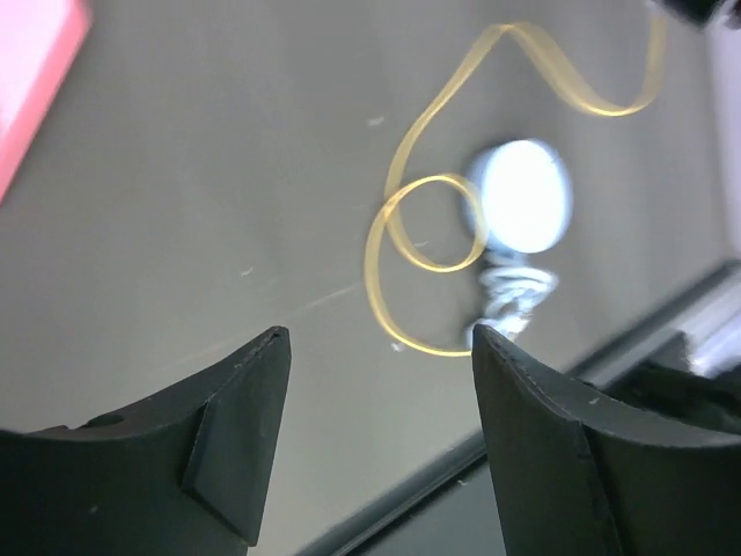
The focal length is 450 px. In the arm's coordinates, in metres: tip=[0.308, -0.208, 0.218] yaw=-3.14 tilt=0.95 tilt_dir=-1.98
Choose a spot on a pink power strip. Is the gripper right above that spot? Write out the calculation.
Pink power strip: pixel (42, 31)
Where the gripper would land: (245, 298)
Offset right in the picture ≈ -0.110 m
Offset up in the picture ≈ 0.140 m
Picture right, in the arm's axes = (cos(yaw), sin(yaw)) = (cos(-3.14), sin(-3.14)) = (-1.000, -0.002)
Picture up, in the arm's axes = (-sin(yaw), cos(yaw)) = (0.002, -1.000)
Move = offset right · picture right + offset up · picture up = -0.110 · (-1.000, -0.002) + 0.140 · (0.002, -1.000) = (0.110, -0.140) m
New position = tip + move = (0.308, -0.208) + (0.110, -0.140) = (0.418, -0.348) m
Length of the move = √(0.110² + (-0.140)²) = 0.178 m
Lined up (within 0.02 m)? 0.178 ≥ 0.02, so no
